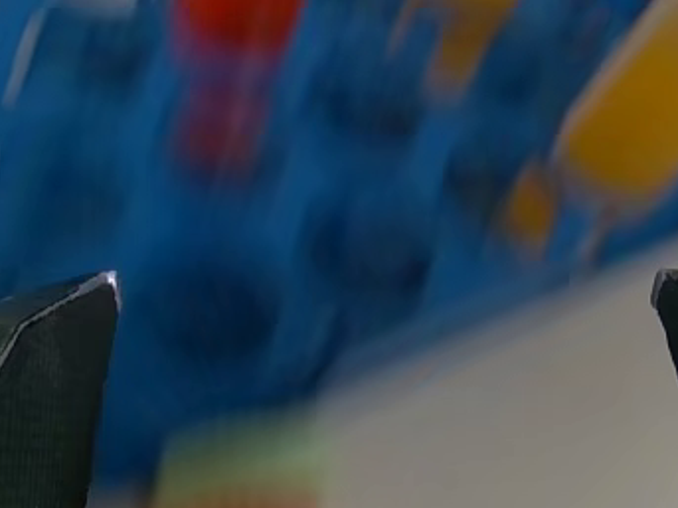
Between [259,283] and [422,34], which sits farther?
[422,34]

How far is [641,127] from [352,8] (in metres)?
0.084

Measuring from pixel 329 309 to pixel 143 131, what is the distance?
0.059 metres

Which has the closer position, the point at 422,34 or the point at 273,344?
the point at 273,344

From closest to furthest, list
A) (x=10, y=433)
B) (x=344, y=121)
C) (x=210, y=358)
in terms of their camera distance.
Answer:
(x=10, y=433), (x=210, y=358), (x=344, y=121)

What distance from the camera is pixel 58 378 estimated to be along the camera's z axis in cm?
8.0

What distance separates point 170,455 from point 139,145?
68 millimetres

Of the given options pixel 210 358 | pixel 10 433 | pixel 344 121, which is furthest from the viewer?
pixel 344 121

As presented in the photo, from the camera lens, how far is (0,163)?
0.165 metres

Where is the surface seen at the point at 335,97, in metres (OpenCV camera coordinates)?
(-0.001, -0.039, 0.193)

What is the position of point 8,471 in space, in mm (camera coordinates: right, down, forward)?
(-29, 19, 67)

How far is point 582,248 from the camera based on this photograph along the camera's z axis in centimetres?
19.0

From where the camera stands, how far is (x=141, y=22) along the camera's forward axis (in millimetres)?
191

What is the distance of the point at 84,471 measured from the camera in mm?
85

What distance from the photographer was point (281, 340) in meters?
0.159

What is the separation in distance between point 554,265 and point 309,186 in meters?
0.061

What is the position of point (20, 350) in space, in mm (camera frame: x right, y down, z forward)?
(-29, 9, 71)

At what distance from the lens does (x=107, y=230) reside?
16.3 cm

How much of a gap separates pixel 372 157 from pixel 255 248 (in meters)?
0.039

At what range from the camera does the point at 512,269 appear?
18.0cm

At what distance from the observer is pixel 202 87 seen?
184 millimetres

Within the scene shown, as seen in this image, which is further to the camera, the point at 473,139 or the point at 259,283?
the point at 473,139
